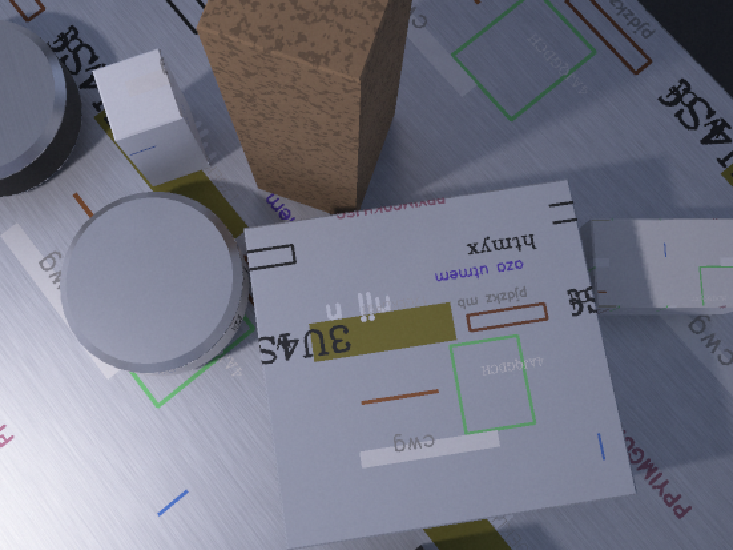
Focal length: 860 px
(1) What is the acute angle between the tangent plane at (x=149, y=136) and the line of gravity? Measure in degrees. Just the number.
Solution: 1
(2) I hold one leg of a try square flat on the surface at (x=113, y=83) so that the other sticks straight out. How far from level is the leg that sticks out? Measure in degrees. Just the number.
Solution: 90
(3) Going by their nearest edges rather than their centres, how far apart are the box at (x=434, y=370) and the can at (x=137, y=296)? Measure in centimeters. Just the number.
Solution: 0.6
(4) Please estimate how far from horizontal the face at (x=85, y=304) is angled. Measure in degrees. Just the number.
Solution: 0
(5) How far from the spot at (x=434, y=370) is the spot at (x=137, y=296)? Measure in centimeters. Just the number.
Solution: 13.9
